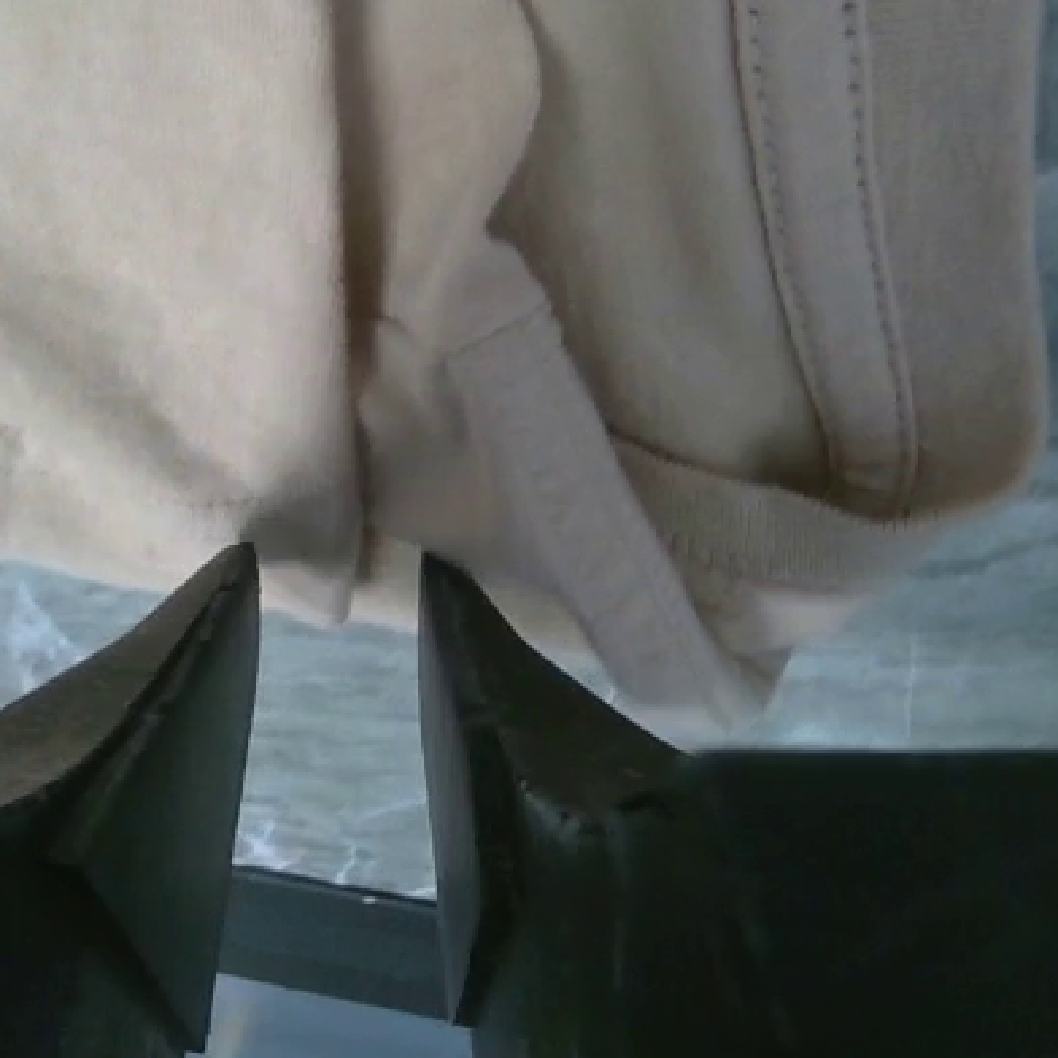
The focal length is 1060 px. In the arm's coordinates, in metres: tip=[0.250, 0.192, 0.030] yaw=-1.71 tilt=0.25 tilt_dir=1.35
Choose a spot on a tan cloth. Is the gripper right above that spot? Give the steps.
Tan cloth: at (101, 187)
Going straight down, the gripper lands at: (346, 535)
Offset right in the image ≈ -0.032 m
Offset up in the image ≈ 0.048 m
Image right, in the arm's axes = (cos(yaw), sin(yaw)) = (cos(-1.71), sin(-1.71)) = (-0.139, -0.990)
Image up, in the arm's axes = (-sin(yaw), cos(yaw)) = (0.990, -0.139)
Move = offset right * image right + offset up * image up = -0.032 * (-0.139, -0.990) + 0.048 * (0.990, -0.139) = (0.052, 0.025) m
New position = tip + move = (0.250, 0.192) + (0.052, 0.025) = (0.302, 0.217) m
Distance to move = sqrt(0.052^2 + 0.025^2) = 0.058 m
Lined up (within 0.02 m)? 0.058 >= 0.02, so no
